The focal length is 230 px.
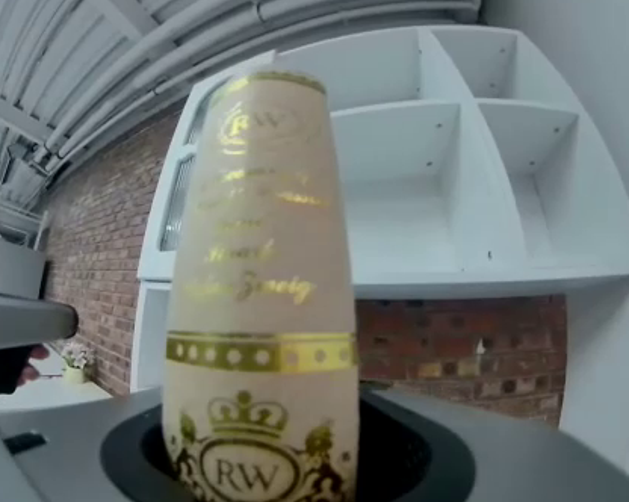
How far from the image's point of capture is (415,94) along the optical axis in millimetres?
629

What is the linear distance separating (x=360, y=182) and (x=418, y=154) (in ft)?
0.552

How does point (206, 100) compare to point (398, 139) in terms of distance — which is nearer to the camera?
point (398, 139)

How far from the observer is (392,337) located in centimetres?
56.3

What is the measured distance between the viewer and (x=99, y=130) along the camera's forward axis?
49.20 inches

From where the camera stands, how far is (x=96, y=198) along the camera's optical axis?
4.018ft

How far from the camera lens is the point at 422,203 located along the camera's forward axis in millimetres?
564

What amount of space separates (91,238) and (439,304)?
188.8 centimetres

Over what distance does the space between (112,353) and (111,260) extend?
503 mm

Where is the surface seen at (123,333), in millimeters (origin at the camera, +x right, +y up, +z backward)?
(-880, -378, -798)

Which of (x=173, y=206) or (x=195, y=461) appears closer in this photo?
(x=195, y=461)

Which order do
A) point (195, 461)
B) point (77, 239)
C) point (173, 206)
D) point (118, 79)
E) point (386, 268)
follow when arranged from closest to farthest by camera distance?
point (195, 461) → point (173, 206) → point (386, 268) → point (118, 79) → point (77, 239)

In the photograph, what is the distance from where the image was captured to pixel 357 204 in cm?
60.7

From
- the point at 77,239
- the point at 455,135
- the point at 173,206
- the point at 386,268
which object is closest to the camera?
the point at 455,135

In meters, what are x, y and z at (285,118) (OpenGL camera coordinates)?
(-0.008, 0.041, -0.065)

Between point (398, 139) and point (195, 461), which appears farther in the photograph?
point (398, 139)

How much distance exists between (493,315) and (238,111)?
0.696 metres

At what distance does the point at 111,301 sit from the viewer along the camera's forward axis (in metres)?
0.876

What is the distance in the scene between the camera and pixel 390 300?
59.0 centimetres

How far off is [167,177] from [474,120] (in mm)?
660

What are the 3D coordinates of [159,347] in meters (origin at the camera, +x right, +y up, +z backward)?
(-0.361, -0.225, -0.434)

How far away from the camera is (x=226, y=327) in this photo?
0.145 feet

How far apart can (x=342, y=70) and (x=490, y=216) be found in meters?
0.561
